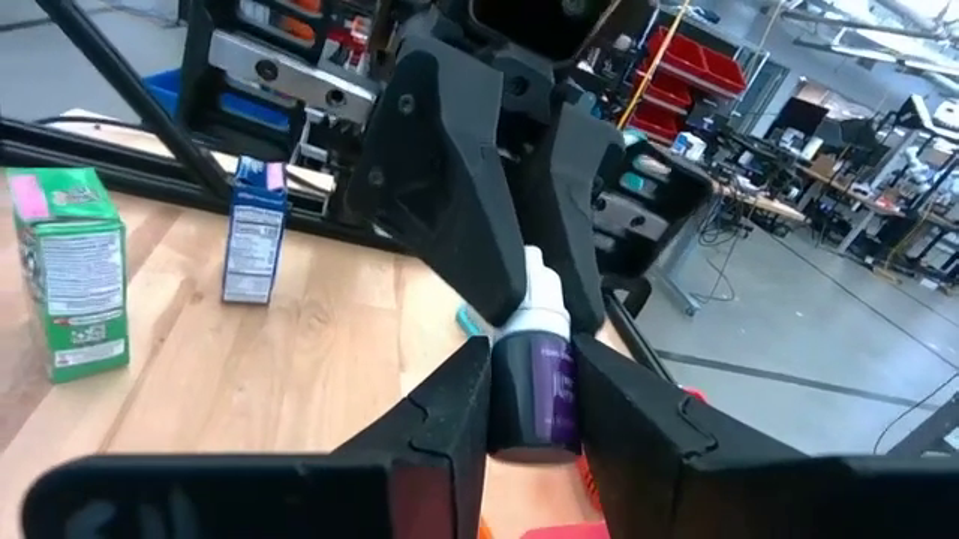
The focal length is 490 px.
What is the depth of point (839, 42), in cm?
504.9
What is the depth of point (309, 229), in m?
0.573
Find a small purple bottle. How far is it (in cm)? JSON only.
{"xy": [534, 421], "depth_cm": 9.0}
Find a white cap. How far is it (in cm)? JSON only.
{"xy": [541, 315], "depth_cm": 10.4}
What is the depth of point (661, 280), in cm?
316.4
